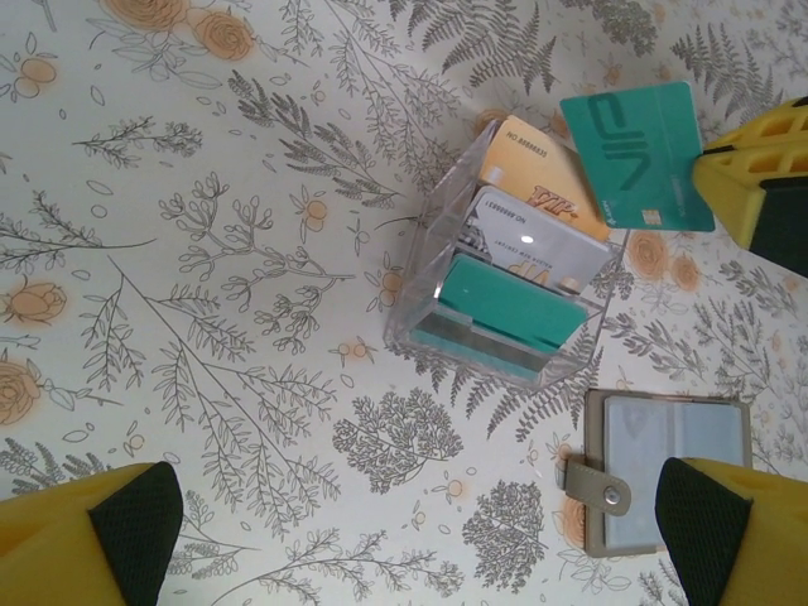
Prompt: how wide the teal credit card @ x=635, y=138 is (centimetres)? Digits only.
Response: 5.1

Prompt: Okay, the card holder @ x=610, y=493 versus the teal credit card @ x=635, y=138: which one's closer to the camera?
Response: teal credit card

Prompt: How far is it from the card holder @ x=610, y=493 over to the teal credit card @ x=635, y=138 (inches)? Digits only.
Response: 8.0

